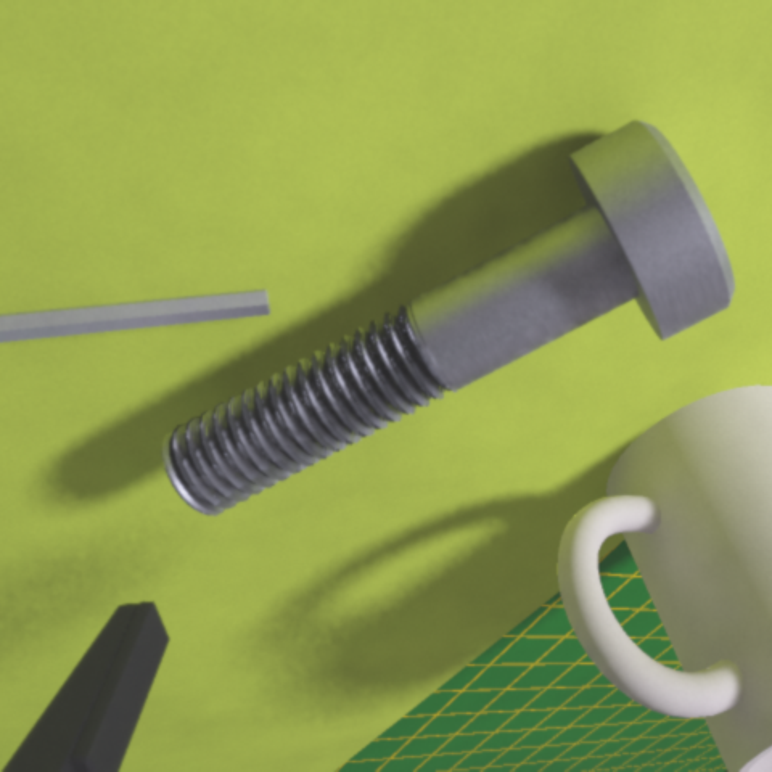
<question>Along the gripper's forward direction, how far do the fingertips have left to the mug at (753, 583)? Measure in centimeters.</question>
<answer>5.8</answer>
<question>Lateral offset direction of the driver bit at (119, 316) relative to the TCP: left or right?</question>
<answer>left</answer>
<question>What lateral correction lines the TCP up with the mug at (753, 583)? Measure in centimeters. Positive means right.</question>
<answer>6.0</answer>
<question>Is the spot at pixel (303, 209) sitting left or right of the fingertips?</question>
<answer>left</answer>
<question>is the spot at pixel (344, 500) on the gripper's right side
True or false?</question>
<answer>False.</answer>
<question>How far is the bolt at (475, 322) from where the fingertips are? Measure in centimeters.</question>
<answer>5.4</answer>
